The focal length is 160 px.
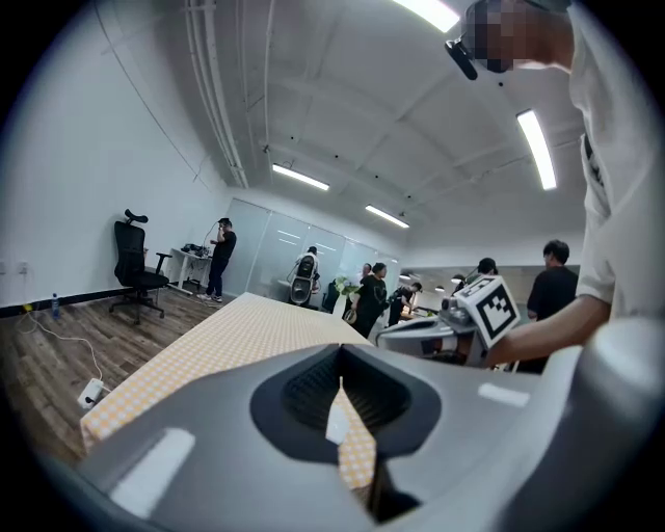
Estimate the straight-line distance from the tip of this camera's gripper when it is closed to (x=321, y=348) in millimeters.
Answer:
25

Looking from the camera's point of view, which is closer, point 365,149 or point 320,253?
point 365,149

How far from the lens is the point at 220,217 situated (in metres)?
3.300

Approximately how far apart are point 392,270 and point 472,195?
310.5cm

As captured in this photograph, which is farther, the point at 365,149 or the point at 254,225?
the point at 254,225

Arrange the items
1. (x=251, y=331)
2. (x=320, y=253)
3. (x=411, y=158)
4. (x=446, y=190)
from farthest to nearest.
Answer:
(x=320, y=253), (x=411, y=158), (x=446, y=190), (x=251, y=331)

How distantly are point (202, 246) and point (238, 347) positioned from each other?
10.554ft

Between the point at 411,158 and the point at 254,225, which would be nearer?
the point at 411,158

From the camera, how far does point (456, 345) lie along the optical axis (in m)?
0.158

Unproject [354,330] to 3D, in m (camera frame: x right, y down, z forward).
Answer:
(0.133, 0.448, 1.009)

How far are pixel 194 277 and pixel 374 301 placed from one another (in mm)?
3821

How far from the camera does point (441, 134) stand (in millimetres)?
1910

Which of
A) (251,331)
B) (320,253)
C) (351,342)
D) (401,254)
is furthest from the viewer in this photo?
(401,254)

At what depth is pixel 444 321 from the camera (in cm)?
20.2

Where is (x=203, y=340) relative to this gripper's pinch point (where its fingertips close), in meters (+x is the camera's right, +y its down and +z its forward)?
(-0.392, 0.167, 0.241)

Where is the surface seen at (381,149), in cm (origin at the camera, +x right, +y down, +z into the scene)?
(93.7, -232.9, 266.5)

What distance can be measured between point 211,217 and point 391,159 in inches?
166.73

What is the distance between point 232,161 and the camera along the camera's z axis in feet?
8.069

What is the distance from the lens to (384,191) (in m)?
3.595

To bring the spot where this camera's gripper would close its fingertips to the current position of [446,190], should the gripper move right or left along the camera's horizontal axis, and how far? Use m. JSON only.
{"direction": "right", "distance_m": 1.926}

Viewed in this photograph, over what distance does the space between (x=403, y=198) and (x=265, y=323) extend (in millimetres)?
4287

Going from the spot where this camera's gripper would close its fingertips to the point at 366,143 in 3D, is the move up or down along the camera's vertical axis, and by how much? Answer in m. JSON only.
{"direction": "up", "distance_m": 2.469}

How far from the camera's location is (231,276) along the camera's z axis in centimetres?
336.0

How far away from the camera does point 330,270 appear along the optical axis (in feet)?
13.848

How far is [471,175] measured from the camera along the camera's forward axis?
7.746 feet

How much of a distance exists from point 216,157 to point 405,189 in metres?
4.415

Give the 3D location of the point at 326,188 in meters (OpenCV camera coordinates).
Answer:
(-0.171, -1.567, 3.028)
